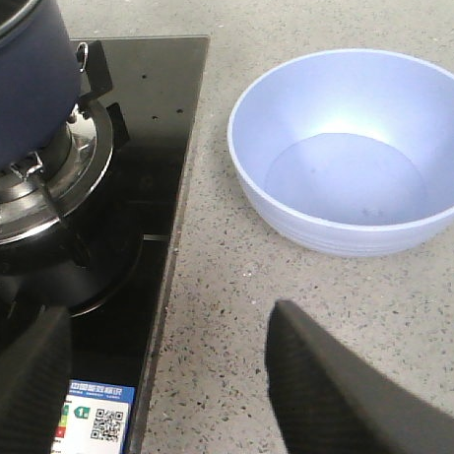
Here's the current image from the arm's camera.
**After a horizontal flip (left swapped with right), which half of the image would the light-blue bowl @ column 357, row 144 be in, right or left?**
left

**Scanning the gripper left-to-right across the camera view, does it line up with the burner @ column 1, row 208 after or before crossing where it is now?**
before

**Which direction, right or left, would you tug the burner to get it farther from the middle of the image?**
left

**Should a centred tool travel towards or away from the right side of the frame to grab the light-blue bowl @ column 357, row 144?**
towards

